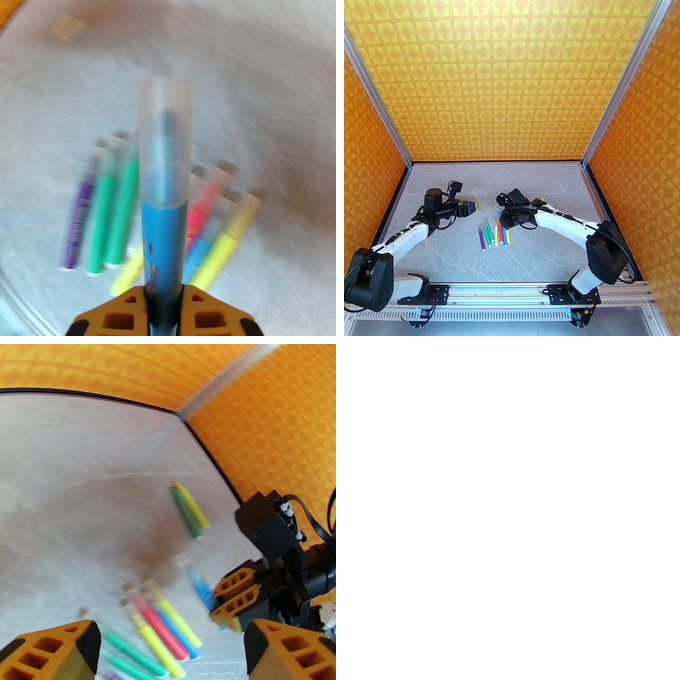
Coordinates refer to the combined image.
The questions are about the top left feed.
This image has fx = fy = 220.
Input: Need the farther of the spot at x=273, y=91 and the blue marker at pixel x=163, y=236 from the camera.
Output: The spot at x=273, y=91
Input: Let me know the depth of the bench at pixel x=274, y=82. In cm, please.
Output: 16.8 cm
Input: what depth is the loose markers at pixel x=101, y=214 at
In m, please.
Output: 0.185 m
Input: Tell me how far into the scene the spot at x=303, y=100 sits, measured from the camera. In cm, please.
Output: 16.0 cm
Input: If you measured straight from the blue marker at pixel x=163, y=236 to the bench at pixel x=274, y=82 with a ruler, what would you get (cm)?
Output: 17.2 cm
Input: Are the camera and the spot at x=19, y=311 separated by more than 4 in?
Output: Yes
